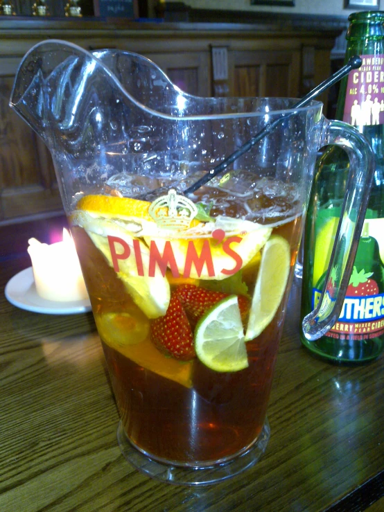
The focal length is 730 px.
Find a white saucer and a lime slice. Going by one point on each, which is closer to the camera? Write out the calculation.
White saucer: pixel (37, 303), depth: about 57.1 cm
Lime slice: pixel (269, 285), depth: about 37.8 cm
Depths: 37.8 < 57.1
Answer: lime slice
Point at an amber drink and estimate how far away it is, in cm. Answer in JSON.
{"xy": [183, 312], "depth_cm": 36.7}
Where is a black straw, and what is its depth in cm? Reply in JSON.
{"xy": [271, 126], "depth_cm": 36.6}
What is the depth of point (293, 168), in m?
0.383
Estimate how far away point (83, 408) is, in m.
0.446
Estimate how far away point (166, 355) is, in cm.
37.5
